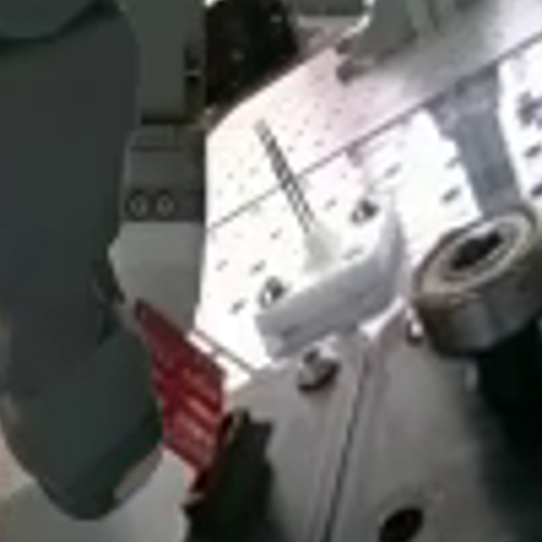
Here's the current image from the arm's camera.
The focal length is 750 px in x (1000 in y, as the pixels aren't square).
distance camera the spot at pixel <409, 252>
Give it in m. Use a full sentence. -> The distance from the camera to the spot at pixel <409, 252> is 0.207 meters.
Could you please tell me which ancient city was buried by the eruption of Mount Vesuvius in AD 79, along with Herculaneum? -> The city was Pompeii.
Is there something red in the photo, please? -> Yes, there is a red object towards the lower left.
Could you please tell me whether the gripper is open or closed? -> It's hard to tell from this view, because the gripper's jaws can't be made out clearly.
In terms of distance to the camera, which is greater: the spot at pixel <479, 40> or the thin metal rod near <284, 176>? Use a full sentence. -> Between the spot at pixel <479, 40> and the thin metal rod near <284, 176>, the greater distance from the camera belongs to the spot at pixel <479, 40>.
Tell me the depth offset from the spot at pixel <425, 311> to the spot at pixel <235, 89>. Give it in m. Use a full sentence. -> The spot at pixel <235, 89> is farther from the camera than the spot at pixel <425, 311> by 2.544 meters.
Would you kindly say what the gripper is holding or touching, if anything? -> I can't see clearly whether the gripper is holding or touching anything in this view.
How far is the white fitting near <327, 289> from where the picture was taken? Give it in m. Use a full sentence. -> Along the camera's viewing axis, the white fitting near <327, 289> is 0.204 meters out.
